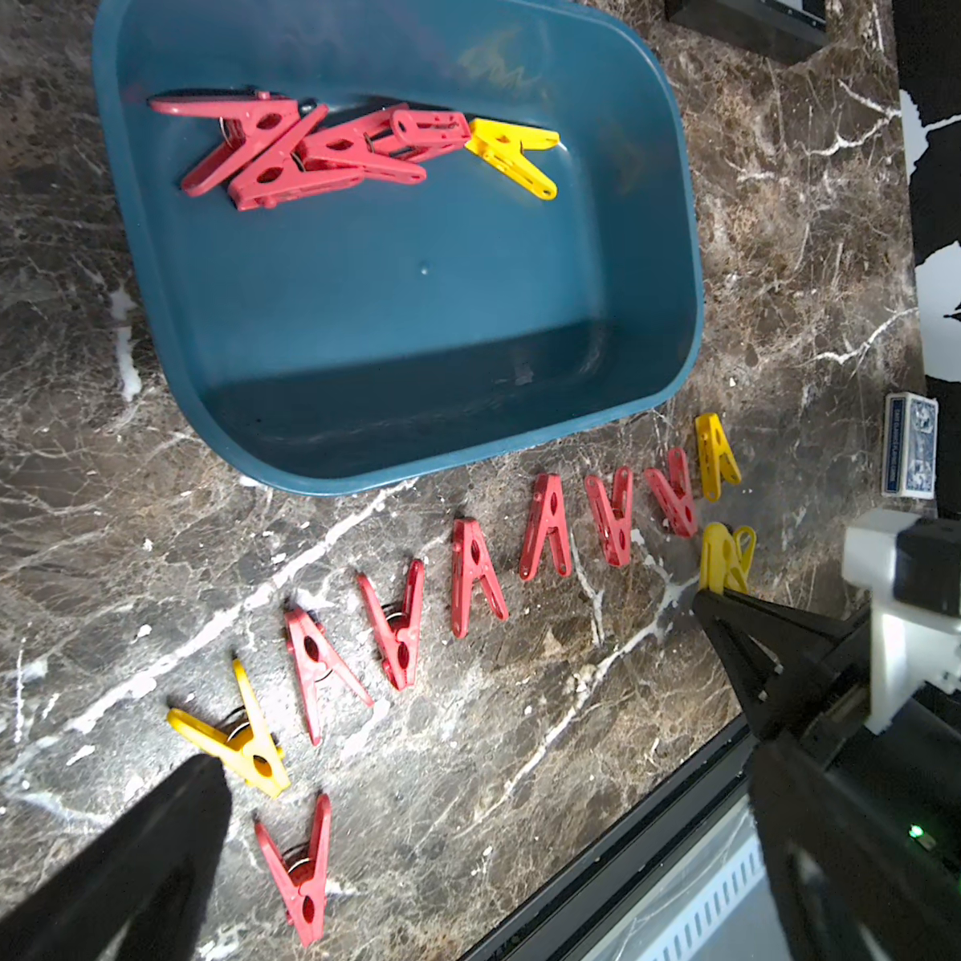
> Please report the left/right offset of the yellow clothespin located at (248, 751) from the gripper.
Left: 9.5 cm
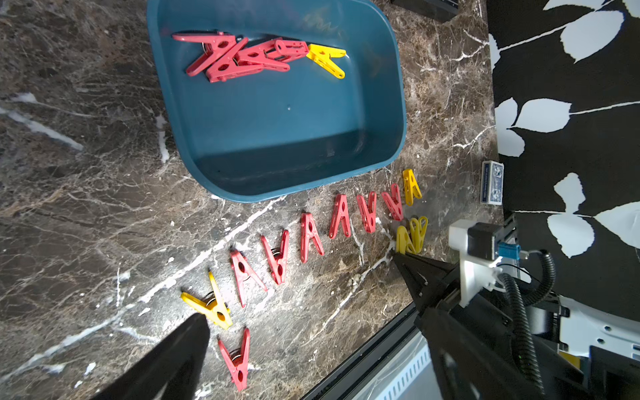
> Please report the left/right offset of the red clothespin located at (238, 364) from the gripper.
Left: 7.7 cm
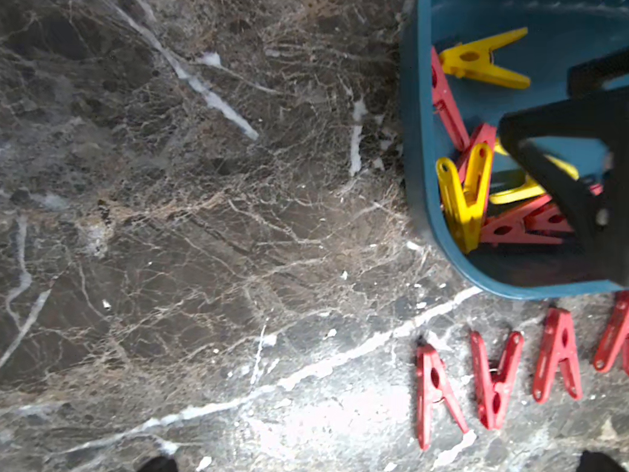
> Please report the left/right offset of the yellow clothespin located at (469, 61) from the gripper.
Right: 5.3 cm
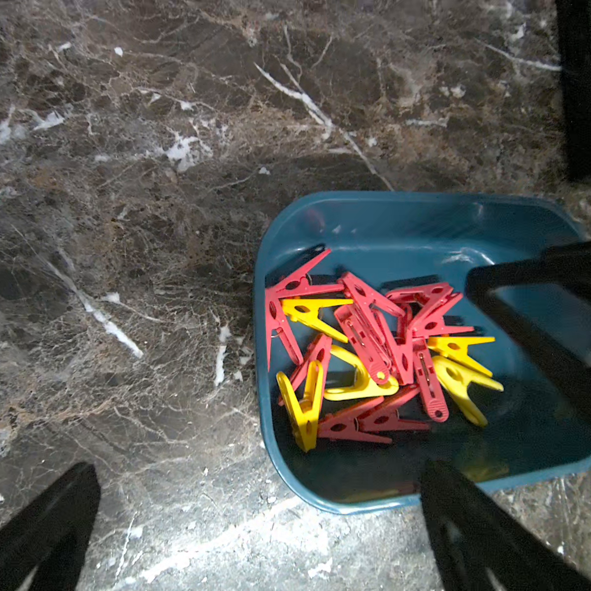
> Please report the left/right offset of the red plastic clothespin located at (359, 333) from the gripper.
Right: 7.7 cm
